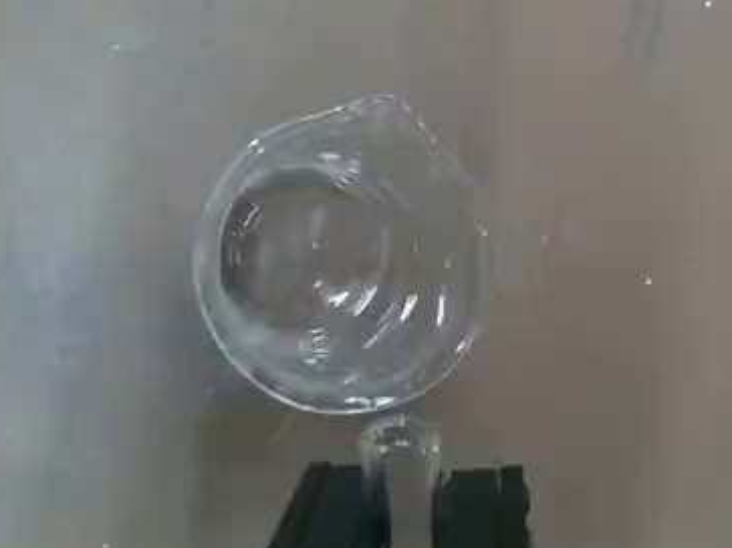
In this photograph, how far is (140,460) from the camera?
29.0 centimetres

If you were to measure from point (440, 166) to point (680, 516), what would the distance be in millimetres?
189

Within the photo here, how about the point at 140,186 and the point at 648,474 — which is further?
the point at 648,474

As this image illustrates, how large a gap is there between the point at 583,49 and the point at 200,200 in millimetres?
166

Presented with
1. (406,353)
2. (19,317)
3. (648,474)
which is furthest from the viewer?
(648,474)

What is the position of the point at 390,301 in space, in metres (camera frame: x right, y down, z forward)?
(0.010, 0.010, 0.304)

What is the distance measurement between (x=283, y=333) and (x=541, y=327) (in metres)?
0.105

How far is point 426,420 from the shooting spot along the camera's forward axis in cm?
30.9

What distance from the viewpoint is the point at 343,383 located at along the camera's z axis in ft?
0.987

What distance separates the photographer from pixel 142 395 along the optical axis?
289mm

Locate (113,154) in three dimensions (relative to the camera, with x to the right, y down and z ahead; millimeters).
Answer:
(-87, -42, 284)

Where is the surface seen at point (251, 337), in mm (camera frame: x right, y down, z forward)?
(-41, 23, 293)

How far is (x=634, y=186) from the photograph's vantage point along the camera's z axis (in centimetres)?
32.2

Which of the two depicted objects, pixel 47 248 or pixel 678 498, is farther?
pixel 678 498

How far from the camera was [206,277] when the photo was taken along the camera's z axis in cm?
29.0

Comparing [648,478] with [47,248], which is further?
[648,478]

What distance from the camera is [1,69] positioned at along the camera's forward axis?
0.905 feet

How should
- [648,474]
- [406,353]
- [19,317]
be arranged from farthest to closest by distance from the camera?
[648,474] > [406,353] > [19,317]

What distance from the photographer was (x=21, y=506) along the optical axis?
283 millimetres

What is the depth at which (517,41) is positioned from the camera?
1.016 ft

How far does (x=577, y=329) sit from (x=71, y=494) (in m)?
0.200

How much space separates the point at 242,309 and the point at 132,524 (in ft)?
0.281

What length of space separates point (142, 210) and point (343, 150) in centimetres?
7.5
